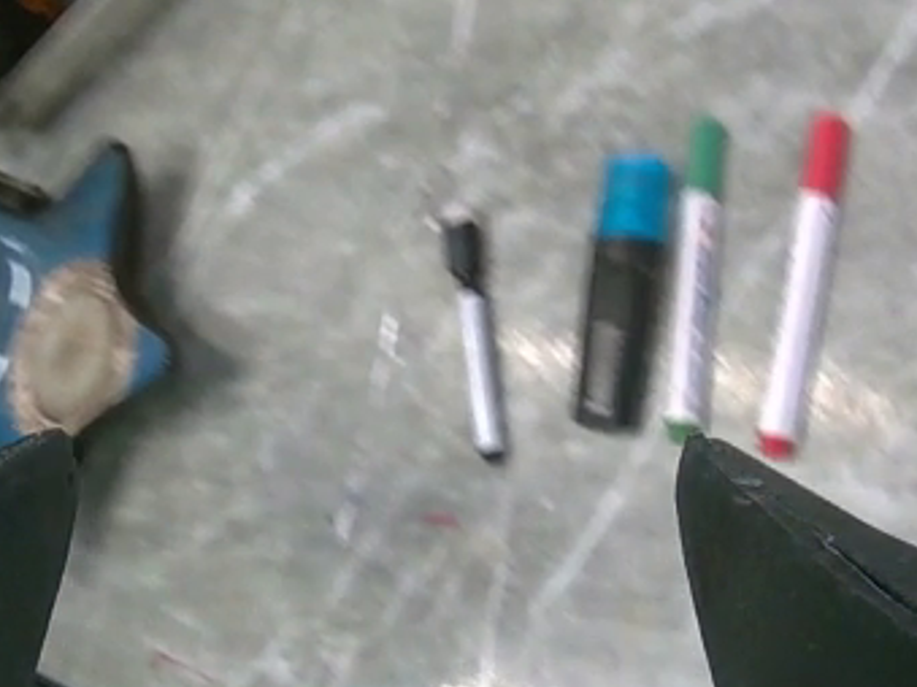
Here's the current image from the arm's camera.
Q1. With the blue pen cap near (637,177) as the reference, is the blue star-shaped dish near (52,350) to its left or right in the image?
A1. Left.

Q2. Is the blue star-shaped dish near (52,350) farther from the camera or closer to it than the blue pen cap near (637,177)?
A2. Farther.

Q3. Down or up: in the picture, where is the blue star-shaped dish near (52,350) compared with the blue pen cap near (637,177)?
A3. Down.

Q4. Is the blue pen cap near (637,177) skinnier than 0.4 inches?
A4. Nope.

